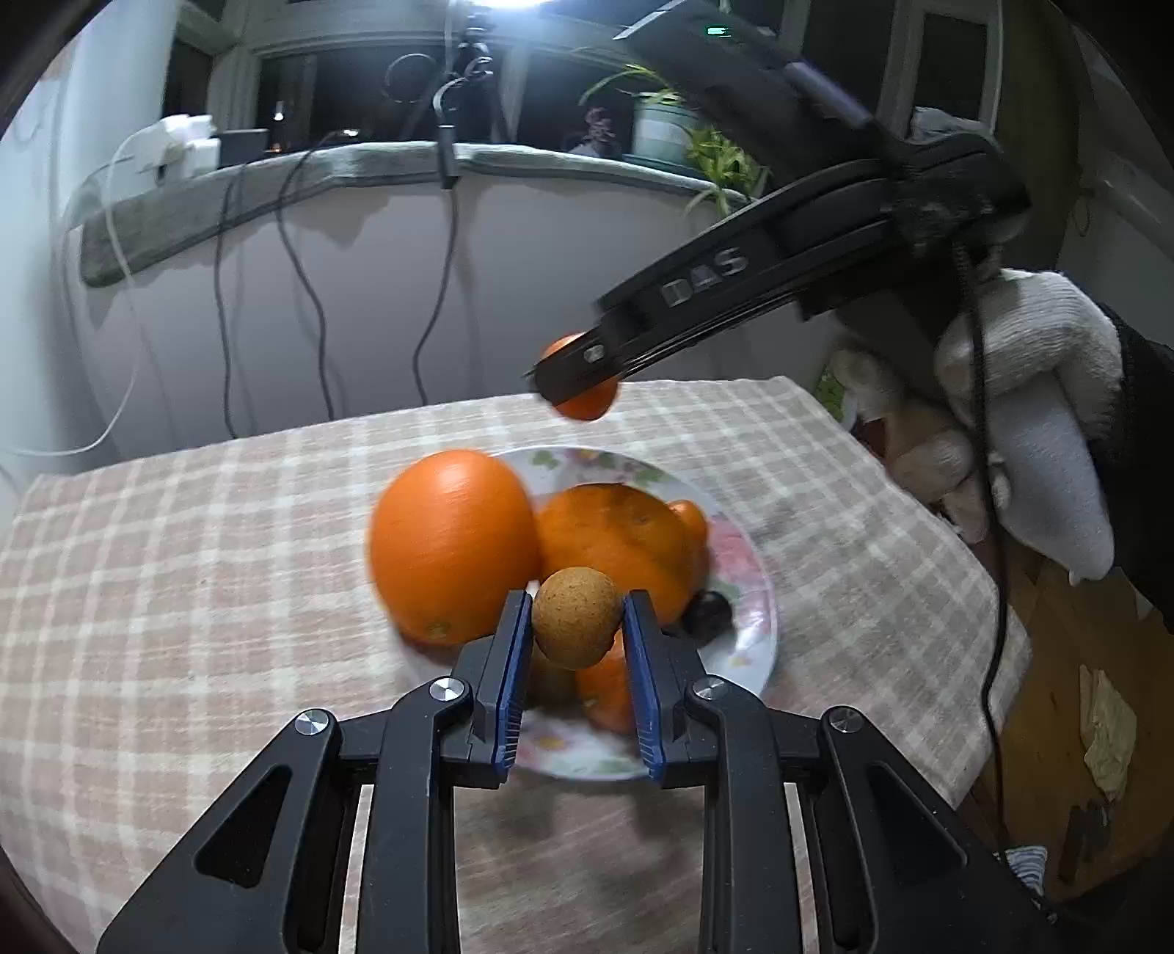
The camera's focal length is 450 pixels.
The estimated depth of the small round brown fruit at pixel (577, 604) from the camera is 12.0 centimetres.
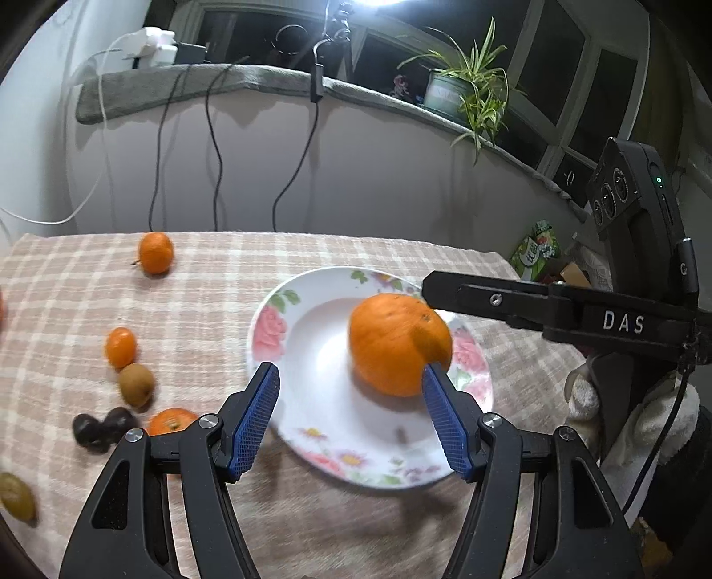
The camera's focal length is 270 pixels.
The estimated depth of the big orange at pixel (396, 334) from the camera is 15.4 centimetres.
